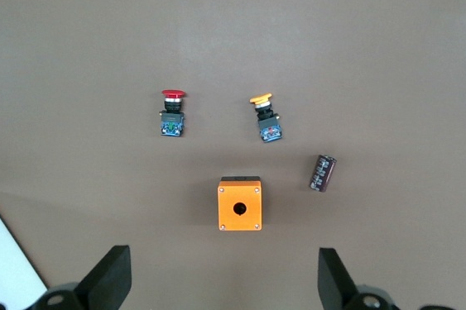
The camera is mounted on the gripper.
### If the gripper's lateral error is its position minus the red-capped button at (x=170, y=93)'s, with rightward positive in the camera view, is that error negative or positive?
a) positive
b) negative
a

### From the camera's view, which way would the red-capped button at (x=170, y=93) have to be slid to move it away from the gripper, right or left?
a) left
b) right
a

